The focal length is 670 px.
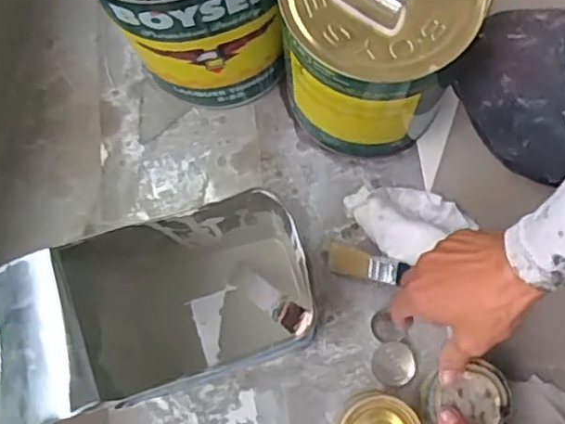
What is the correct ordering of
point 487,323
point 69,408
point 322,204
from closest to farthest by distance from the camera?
1. point 69,408
2. point 487,323
3. point 322,204

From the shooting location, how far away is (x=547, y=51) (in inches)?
20.92

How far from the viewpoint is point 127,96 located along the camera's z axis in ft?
2.326

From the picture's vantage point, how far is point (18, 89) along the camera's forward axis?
27.58 inches

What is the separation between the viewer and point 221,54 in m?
0.593

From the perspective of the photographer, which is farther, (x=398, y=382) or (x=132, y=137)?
(x=132, y=137)

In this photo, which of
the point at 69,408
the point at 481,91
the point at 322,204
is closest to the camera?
the point at 69,408

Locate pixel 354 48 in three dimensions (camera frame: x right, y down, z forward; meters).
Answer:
(0.055, -0.123, 0.497)

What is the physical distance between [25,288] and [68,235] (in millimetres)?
268

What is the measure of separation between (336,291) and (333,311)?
0.019 meters

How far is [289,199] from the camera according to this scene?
2.217ft

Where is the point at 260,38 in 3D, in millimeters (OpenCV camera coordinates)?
(-19, -155, 594)

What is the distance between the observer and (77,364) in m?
0.414

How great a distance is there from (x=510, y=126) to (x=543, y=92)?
0.047 metres

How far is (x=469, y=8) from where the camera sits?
49.6cm

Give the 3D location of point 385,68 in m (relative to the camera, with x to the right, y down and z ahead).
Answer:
(0.078, -0.109, 0.496)

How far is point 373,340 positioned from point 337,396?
6.3 centimetres

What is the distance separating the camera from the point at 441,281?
483mm

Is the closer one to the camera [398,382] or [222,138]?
[398,382]

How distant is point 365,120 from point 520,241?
0.768 feet

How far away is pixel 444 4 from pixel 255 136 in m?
0.258

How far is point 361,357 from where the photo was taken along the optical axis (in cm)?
64.0
